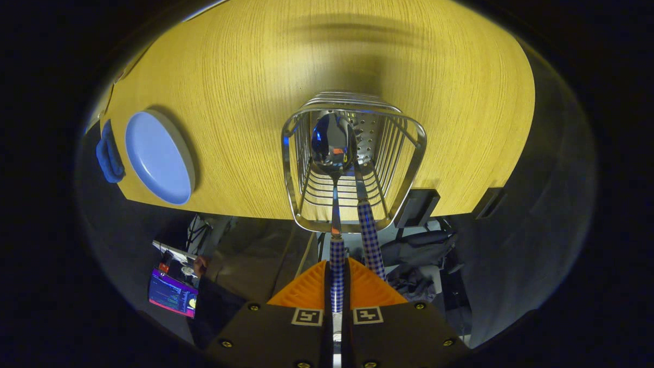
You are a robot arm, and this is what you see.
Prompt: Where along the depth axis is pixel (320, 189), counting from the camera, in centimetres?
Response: 25.6cm

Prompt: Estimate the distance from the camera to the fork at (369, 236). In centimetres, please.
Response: 13.0cm

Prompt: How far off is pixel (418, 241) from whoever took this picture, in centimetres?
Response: 76.6cm

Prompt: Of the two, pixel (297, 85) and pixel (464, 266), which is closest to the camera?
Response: pixel (297, 85)

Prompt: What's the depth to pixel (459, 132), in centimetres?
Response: 17.6cm

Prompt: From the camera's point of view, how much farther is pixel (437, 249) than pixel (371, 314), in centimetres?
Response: 66.4cm

